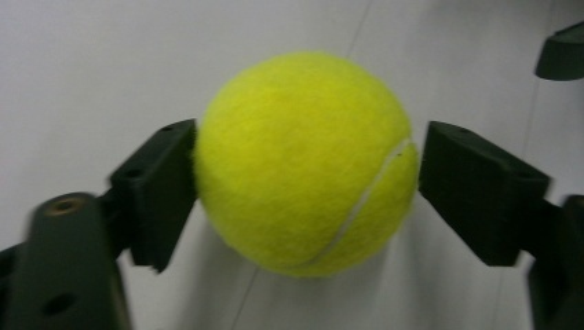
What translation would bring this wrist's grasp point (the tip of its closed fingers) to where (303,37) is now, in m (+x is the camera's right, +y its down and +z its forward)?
(0.001, -0.060, 0.043)

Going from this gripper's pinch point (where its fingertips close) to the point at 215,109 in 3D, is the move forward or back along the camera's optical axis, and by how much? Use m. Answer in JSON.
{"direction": "back", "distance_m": 0.032}

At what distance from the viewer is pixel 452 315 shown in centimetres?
11.5

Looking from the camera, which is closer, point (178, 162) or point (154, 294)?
point (178, 162)

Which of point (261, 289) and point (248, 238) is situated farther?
point (261, 289)

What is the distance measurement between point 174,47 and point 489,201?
14.3 centimetres

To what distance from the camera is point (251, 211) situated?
0.068 meters

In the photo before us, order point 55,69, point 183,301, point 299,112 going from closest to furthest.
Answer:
point 299,112
point 183,301
point 55,69

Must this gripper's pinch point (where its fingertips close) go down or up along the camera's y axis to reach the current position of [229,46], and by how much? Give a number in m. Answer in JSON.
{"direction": "up", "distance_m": 0.054}

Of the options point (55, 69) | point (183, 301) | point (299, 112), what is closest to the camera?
point (299, 112)

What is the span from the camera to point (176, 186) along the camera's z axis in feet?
0.264

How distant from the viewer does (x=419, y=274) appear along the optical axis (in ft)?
0.390

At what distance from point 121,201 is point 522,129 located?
0.552ft

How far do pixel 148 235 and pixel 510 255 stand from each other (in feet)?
0.282

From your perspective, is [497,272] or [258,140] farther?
[497,272]

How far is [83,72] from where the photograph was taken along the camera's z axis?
13.7cm

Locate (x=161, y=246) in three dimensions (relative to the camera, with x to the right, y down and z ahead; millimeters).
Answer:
(-31, 20, 72)

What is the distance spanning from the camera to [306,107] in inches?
2.59

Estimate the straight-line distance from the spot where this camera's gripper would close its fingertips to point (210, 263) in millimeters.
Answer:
56

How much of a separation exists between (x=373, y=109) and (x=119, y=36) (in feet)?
0.446

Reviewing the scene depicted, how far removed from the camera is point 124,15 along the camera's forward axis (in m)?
0.148

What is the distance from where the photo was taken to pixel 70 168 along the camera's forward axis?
0.123 metres

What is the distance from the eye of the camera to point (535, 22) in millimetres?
163

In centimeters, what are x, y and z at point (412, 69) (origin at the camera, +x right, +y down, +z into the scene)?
(6.0, -4.8, 14.9)

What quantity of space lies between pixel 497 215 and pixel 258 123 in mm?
59

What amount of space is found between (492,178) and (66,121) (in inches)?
6.24

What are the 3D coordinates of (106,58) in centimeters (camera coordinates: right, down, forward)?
(-8.7, -5.0, 14.0)
